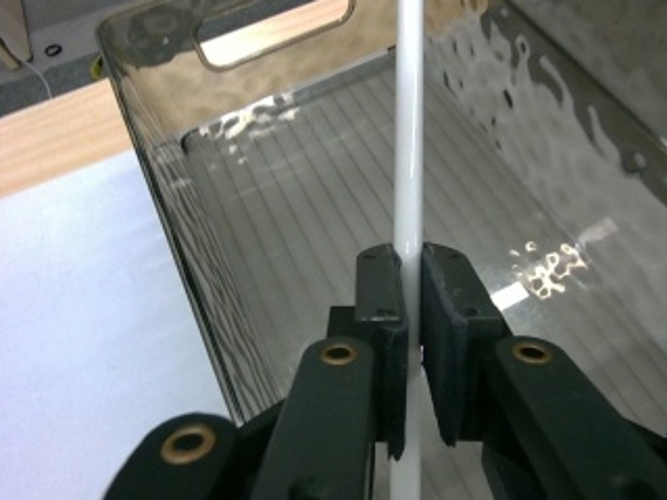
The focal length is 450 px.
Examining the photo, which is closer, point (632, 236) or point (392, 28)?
point (632, 236)

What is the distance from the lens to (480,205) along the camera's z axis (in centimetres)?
21.6

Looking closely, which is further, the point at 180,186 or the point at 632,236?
the point at 180,186

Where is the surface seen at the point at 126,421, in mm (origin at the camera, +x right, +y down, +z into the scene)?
(-86, 72, 194)

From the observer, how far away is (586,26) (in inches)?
8.03

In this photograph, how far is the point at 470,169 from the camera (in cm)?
22.7

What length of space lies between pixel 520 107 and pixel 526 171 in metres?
0.033

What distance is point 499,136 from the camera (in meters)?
0.221

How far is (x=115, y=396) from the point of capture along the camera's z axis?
0.200 m

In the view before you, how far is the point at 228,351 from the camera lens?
0.131 meters

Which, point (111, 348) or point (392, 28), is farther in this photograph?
point (392, 28)

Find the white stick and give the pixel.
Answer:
(409, 126)

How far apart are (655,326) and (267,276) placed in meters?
0.169

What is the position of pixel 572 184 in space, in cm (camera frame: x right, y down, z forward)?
(10.2, -2.8, 18.4)

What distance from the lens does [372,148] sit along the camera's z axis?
0.790 feet

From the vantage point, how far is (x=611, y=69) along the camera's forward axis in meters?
0.202

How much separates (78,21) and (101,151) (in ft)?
4.820

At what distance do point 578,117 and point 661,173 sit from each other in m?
0.038
